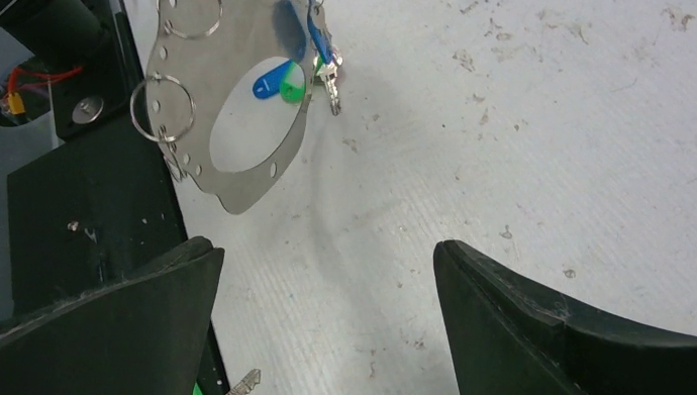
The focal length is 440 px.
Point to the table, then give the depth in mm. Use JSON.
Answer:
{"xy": [515, 103], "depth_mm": 284}

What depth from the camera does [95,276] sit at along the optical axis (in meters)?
0.296

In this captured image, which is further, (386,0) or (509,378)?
(386,0)

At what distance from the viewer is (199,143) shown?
0.178m

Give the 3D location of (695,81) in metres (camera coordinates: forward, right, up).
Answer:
(0.264, 0.206, 0.069)

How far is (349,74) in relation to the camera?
326 mm

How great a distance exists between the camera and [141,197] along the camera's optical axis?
0.319 m

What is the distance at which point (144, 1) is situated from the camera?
42.2cm

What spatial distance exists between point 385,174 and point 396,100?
0.190 feet

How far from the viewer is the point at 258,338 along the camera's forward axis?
255 mm

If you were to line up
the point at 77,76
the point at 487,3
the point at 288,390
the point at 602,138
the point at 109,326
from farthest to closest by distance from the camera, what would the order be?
the point at 77,76
the point at 487,3
the point at 602,138
the point at 288,390
the point at 109,326

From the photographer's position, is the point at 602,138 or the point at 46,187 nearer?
the point at 602,138

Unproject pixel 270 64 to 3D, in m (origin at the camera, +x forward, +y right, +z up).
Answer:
(0.347, -0.063, 0.106)

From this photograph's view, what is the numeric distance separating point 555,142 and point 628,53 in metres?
0.082

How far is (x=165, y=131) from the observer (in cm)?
16.3

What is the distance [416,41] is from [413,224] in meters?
0.145

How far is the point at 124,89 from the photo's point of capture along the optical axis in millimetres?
363

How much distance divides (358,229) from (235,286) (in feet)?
0.276
